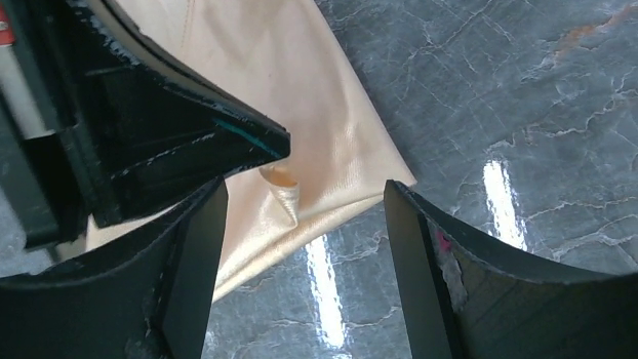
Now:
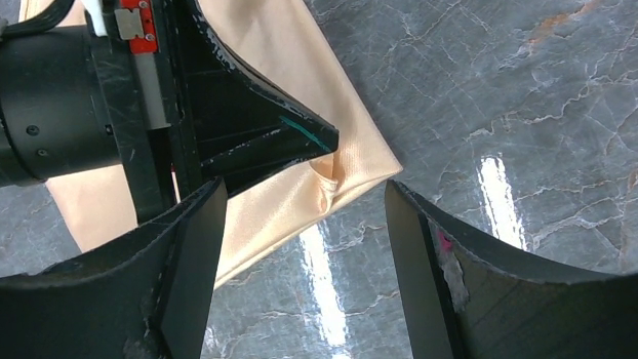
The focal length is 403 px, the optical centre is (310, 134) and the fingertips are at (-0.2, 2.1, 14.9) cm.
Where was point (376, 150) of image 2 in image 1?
[387, 160]
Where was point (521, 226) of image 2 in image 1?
[541, 240]
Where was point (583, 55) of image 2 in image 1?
[609, 68]
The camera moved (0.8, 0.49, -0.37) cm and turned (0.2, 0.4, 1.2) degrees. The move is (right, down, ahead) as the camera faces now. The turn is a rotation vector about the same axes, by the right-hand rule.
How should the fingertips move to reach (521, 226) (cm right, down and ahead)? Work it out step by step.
Match in image 1: (541, 240)
Lens distortion: small
Corrected for the turn = (541, 240) rotated by (-0.2, -0.4, -1.2) degrees = (540, 236)
Parallax in x = 540 - 521 = 19 px
Pixels from centre = 540 - 310 = 230 px
Depth = (focal length * move right - pixels from centre * move ahead) / parallax = (403 * 0.8 - 230 * (-0.37)) / 19 = (322.4 - (-85.1)) / 19 = 407.5 / 19 = 21.4 cm
Right of the camera: about 11.4 cm
Down from the camera: about 4.9 cm
From the fingertips = (right, down, depth) - fingertips = (11.4, 4.9, 21.4) - (-0.2, 2.1, 14.9) = (11.6, 2.8, 6.5) cm
Between the fingers? no
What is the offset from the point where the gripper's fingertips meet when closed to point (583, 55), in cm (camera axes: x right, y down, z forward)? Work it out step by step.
Match in image 1: (609, 68)
Lens distortion: small
Corrected for the turn = (609, 68) rotated by (-0.2, -0.4, -1.2) degrees = (603, 64)
Parallax in x = 603 - 583 = 20 px
Pixels from centre = 603 - 310 = 293 px
Depth = (focal length * move right - pixels from centre * move ahead) / parallax = (403 * 0.8 - 293 * (-0.37)) / 20 = (322.4 - (-108.41)) / 20 = 430.81 / 20 = 21.5 cm
Right of the camera: about 14.8 cm
Down from the camera: about -4.3 cm
From the fingertips = (right, down, depth) - fingertips = (14.8, -4.3, 21.5) - (-0.2, 2.1, 14.9) = (15.0, -6.4, 6.6) cm
Between the fingers? no
